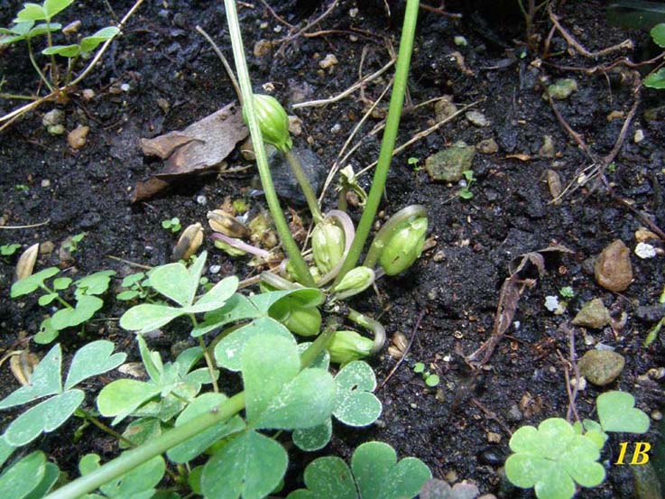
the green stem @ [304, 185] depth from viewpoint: 133 mm.
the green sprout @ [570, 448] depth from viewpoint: 106 mm.
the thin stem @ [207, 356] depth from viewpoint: 117 mm.
